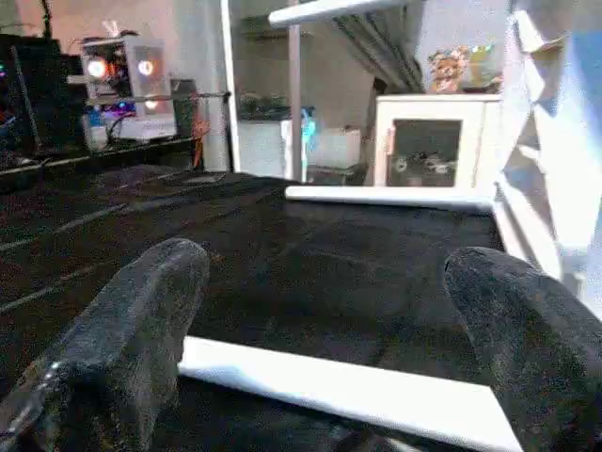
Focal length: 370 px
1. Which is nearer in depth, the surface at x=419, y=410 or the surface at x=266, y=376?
The surface at x=419, y=410.
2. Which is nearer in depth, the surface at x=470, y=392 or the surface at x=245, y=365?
The surface at x=470, y=392.
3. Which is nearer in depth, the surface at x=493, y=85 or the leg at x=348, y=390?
The leg at x=348, y=390.
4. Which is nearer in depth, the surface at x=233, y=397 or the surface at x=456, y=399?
The surface at x=456, y=399.
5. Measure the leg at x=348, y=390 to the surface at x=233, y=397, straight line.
8.1 cm.
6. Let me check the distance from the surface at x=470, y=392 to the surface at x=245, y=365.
14.7 cm.
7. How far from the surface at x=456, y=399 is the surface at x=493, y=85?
123.5 cm.
